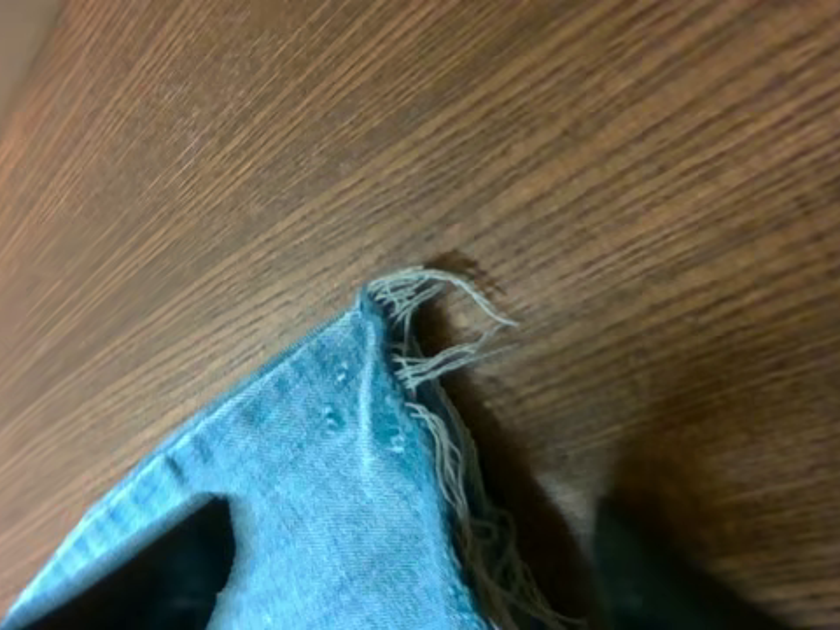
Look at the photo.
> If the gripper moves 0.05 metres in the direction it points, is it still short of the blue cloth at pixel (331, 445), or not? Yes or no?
no
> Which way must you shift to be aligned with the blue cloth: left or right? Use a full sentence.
Horizontally, the blue cloth is offset from the gripper to the left.
